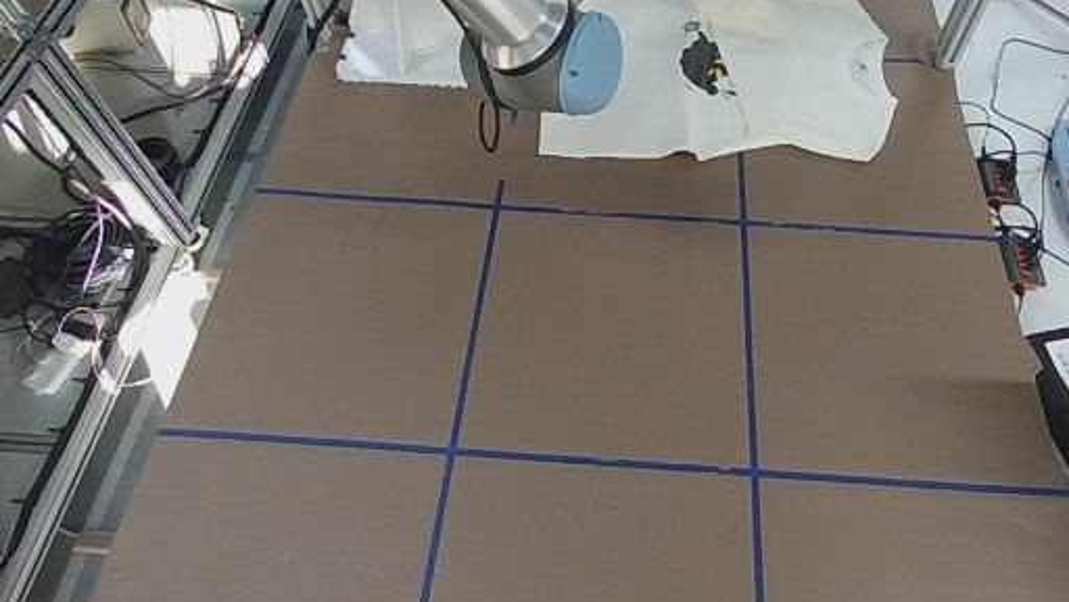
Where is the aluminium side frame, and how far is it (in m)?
(99, 155), 1.748 m
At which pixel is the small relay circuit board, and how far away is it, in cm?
(999, 176), 137.3 cm
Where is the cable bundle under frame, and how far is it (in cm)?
(65, 285), 195.6 cm
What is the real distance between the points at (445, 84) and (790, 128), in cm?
61.7
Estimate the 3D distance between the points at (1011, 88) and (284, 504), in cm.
150.5
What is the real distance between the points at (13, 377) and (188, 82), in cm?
99.5
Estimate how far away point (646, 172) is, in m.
1.30
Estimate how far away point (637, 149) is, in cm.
131.4
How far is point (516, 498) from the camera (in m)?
0.98
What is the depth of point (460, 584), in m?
0.93
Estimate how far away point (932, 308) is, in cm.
114.8
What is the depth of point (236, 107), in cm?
235.5
